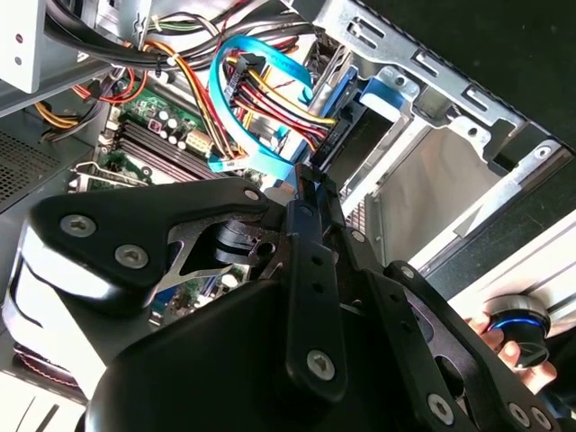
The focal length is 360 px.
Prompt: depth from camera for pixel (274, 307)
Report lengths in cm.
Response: 8 centimetres

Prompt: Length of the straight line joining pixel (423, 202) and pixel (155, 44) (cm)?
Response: 21 centimetres

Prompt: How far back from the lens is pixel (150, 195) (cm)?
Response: 9 centimetres

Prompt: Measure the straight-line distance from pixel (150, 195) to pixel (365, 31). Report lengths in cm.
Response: 9 centimetres

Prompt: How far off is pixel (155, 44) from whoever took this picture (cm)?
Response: 25 centimetres

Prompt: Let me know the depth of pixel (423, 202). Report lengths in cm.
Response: 24 centimetres

